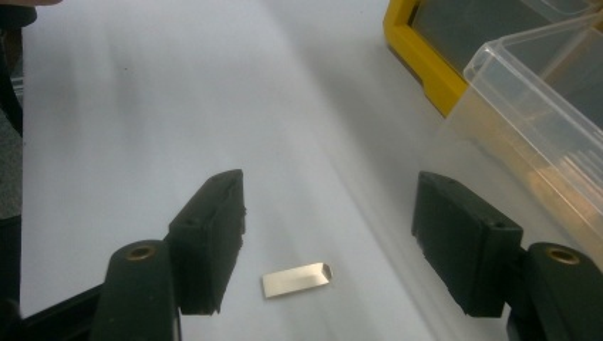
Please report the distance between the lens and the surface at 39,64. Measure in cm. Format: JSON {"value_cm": 22.8}
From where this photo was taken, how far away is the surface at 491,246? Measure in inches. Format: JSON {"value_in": 2.4}
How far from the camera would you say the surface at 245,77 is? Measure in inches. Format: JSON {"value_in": 9.7}
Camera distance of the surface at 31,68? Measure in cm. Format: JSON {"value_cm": 22.5}
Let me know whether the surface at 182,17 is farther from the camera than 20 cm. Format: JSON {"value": true}
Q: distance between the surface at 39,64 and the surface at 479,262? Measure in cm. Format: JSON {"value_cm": 30.0}
